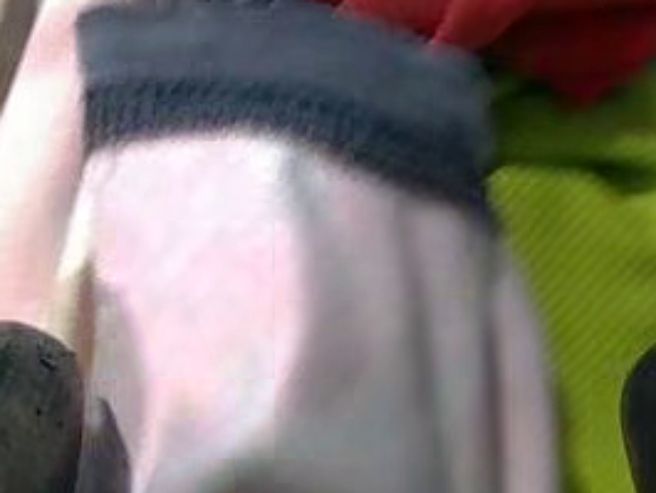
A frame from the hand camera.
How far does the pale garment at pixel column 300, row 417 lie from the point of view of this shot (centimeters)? 9.0
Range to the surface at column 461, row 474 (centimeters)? 10.5
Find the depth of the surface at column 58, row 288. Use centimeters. 12.2
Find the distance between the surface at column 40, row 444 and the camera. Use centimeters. 8.2
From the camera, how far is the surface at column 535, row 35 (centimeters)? 17.6
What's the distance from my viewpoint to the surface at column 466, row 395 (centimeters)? 10.8
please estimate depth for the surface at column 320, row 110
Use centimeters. 11.0
